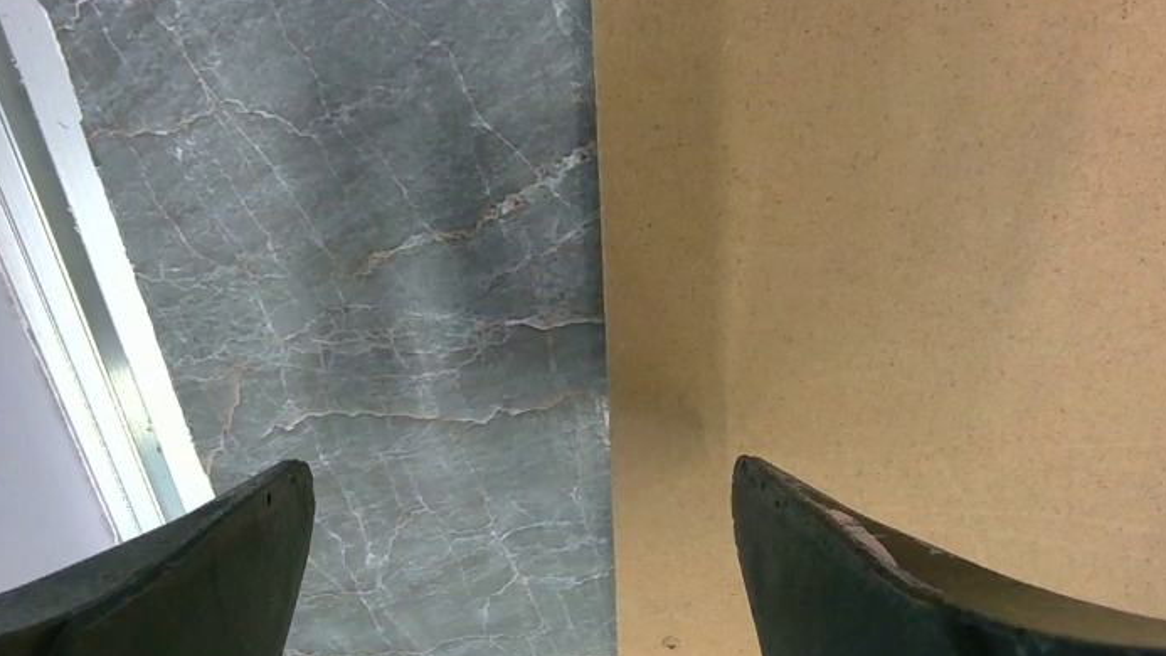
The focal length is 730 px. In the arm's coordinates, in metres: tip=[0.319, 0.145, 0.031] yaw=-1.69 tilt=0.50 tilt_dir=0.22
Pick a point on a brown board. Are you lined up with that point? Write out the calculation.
Brown board: at (916, 157)
Where the gripper would land: (536, 425)
Offset right in the picture ≈ 0.070 m
Offset up in the picture ≈ 0.061 m
Picture right, in the arm's axes = (cos(yaw), sin(yaw)) = (cos(-1.69), sin(-1.69)) = (-0.119, -0.993)
Picture up, in the arm's axes = (-sin(yaw), cos(yaw)) = (0.993, -0.119)
Move = offset right × picture right + offset up × picture up = 0.070 × (-0.119, -0.993) + 0.061 × (0.993, -0.119) = (0.052, -0.077) m
New position = tip + move = (0.319, 0.145) + (0.052, -0.077) = (0.371, 0.068) m
Distance to move = √(0.052² + (-0.077)²) = 0.093 m
Lined up (within 0.02 m)? 0.093 ≥ 0.02, so no
